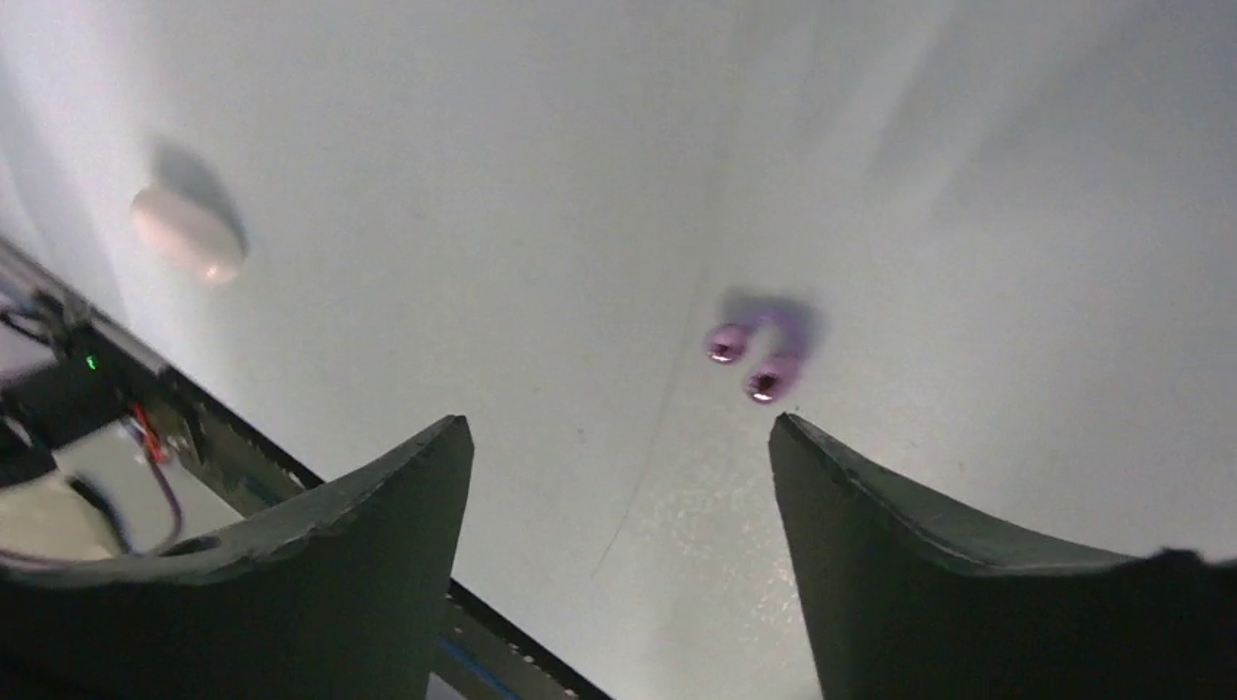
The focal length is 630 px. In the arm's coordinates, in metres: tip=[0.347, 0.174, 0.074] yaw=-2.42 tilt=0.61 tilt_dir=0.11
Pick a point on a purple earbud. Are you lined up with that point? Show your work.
Purple earbud: pixel (770, 379)
Spot straight below the gripper: (723, 315)
Error right in the picture: about 0.018 m
Error up in the picture: about -0.016 m
Picture right, in the arm's axes = (cos(yaw), sin(yaw)) = (cos(-2.42), sin(-2.42)) = (-0.751, -0.661)
Picture up, in the arm's axes = (-sin(yaw), cos(yaw)) = (0.661, -0.751)
Move = error right * picture right + error up * picture up = 0.018 * (-0.751, -0.661) + (-0.016) * (0.661, -0.751) = (-0.024, 0.000) m
Target = tip + move = (0.347, 0.174) + (-0.024, 0.000) = (0.323, 0.174) m
Distance to move = sqrt((-0.024)^2 + 0.000^2) = 0.024 m
Lined up (within 0.02 m)? 0.024 >= 0.02, so no
